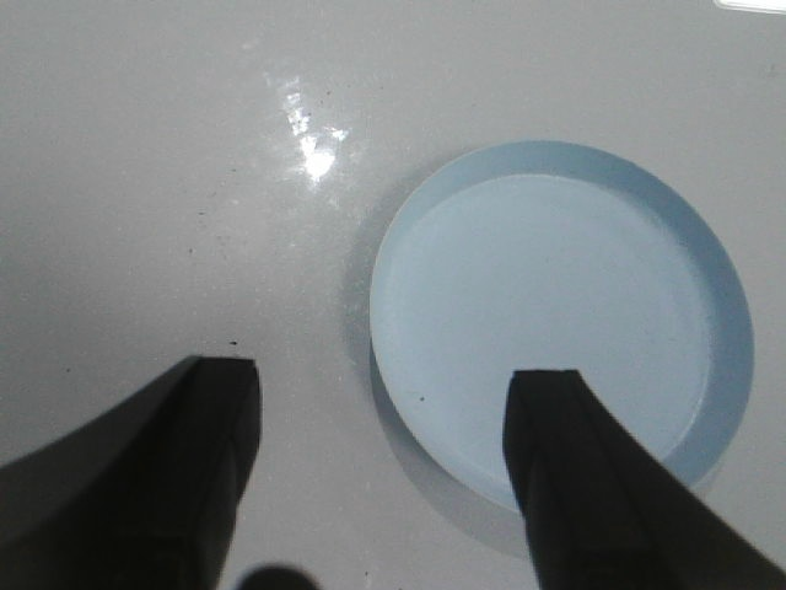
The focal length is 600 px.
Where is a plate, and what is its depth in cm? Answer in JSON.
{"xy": [542, 255], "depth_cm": 31.9}
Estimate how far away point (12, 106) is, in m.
0.331
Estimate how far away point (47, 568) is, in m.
0.063
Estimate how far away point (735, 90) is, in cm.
36.4
